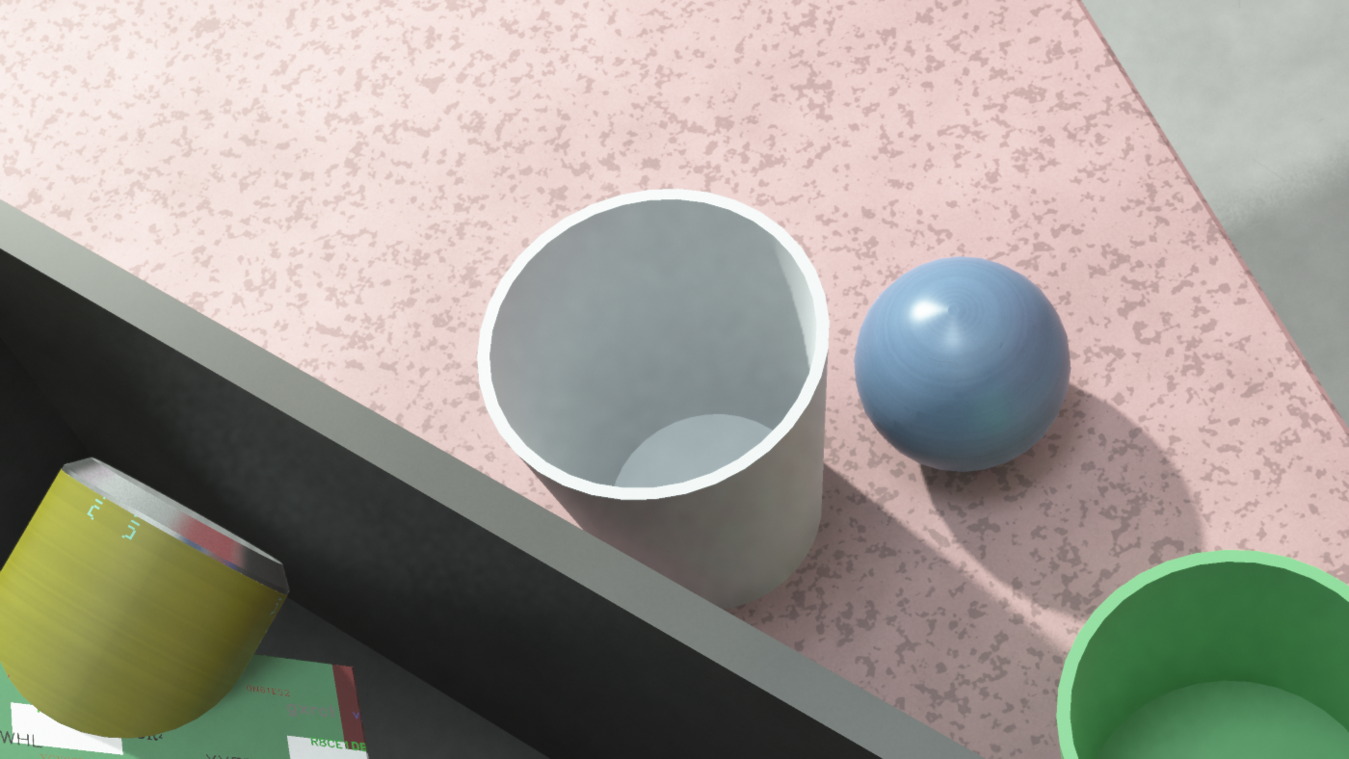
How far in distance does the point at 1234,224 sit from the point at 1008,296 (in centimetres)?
85.4

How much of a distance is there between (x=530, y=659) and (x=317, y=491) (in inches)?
2.46

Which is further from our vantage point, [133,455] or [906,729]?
[133,455]

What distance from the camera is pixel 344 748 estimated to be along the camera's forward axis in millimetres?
555

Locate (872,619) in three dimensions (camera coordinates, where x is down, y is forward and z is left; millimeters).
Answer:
(63, 710, -52)

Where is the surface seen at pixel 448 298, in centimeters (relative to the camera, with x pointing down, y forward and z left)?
(-2.4, 78.1, 6.6)

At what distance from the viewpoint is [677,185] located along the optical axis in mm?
787

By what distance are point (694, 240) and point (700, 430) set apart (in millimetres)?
77

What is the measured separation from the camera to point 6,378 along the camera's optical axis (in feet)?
2.275

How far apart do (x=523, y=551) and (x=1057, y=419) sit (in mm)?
229

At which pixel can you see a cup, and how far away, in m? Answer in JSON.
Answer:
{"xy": [669, 384], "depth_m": 0.731}

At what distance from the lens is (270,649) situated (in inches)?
28.81

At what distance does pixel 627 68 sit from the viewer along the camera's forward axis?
31.89 inches

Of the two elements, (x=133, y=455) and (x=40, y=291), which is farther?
(x=133, y=455)

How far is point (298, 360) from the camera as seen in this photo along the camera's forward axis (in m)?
0.779

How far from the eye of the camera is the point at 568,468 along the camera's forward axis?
2.305 ft

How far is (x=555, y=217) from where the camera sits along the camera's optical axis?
2.586ft
